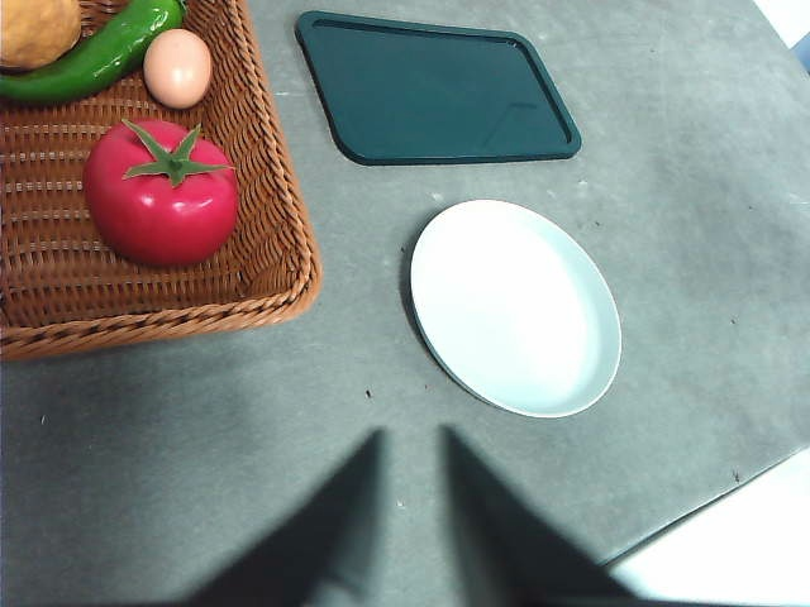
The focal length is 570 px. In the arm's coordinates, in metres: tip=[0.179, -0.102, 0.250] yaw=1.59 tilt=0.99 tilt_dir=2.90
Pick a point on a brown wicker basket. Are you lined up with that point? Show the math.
Brown wicker basket: pixel (71, 297)
Where the gripper would land if lowered straight down: (261, 587)
Gap right in the picture ≈ -0.128 m
Gap up in the picture ≈ 0.141 m
Picture right, in the arm's axes = (cos(yaw), sin(yaw)) = (cos(1.59), sin(1.59)) = (-0.019, 1.000)
Picture up, in the arm's axes = (-sin(yaw), cos(yaw)) = (-1.000, -0.019)
Move = gap right × picture right + gap up × picture up = -0.128 × (-0.019, 1.000) + 0.141 × (-1.000, -0.019) = (-0.139, -0.131) m
New position = tip + move = (0.179, -0.102) + (-0.139, -0.131) = (0.040, -0.233) m
Distance to move = √((-0.139)² + (-0.131)²) = 0.191 m
Lined up (within 0.02 m)? 0.191 ≥ 0.02, so no
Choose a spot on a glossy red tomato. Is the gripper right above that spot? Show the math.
Glossy red tomato: pixel (170, 218)
Where the gripper would land if lowered straight down: (261, 587)
Gap right in the picture ≈ -0.082 m
Gap up in the picture ≈ 0.163 m
Picture right, in the arm's axes = (cos(yaw), sin(yaw)) = (cos(1.59), sin(1.59)) = (-0.019, 1.000)
Picture up, in the arm's axes = (-sin(yaw), cos(yaw)) = (-1.000, -0.019)
Move = gap right × picture right + gap up × picture up = -0.082 × (-0.019, 1.000) + 0.163 × (-1.000, -0.019) = (-0.161, -0.085) m
New position = tip + move = (0.179, -0.102) + (-0.161, -0.085) = (0.018, -0.187) m
Distance to move = √((-0.161)² + (-0.085)²) = 0.182 m
Lined up (within 0.02 m)? 0.182 ≥ 0.02, so no
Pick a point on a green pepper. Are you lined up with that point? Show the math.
Green pepper: pixel (114, 51)
Where the gripper would land if lowered straight down: (261, 587)
Gap right in the picture ≈ -0.147 m
Gap up in the picture ≈ 0.308 m
Picture right, in the arm's axes = (cos(yaw), sin(yaw)) = (cos(1.59), sin(1.59)) = (-0.019, 1.000)
Picture up, in the arm's axes = (-sin(yaw), cos(yaw)) = (-1.000, -0.019)
Move = gap right × picture right + gap up × picture up = -0.147 × (-0.019, 1.000) + 0.308 × (-1.000, -0.019) = (-0.305, -0.153) m
New position = tip + move = (0.179, -0.102) + (-0.305, -0.153) = (-0.126, -0.255) m
Distance to move = √((-0.305)² + (-0.153)²) = 0.341 m
Lined up (within 0.02 m)? 0.341 ≥ 0.02, so no
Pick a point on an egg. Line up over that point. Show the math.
Egg: pixel (179, 56)
Where the gripper would land if lowered straight down: (261, 587)
Gap right in the picture ≈ -0.106 m
Gap up in the picture ≈ 0.306 m
Picture right, in the arm's axes = (cos(yaw), sin(yaw)) = (cos(1.59), sin(1.59)) = (-0.019, 1.000)
Picture up, in the arm's axes = (-sin(yaw), cos(yaw)) = (-1.000, -0.019)
Move = gap right × picture right + gap up × picture up = -0.106 × (-0.019, 1.000) + 0.306 × (-1.000, -0.019) = (-0.304, -0.112) m
New position = tip + move = (0.179, -0.102) + (-0.304, -0.112) = (-0.125, -0.214) m
Distance to move = √((-0.304)² + (-0.112)²) = 0.324 m
Lined up already (within 0.02 m)? 0.324 ≥ 0.02, so no
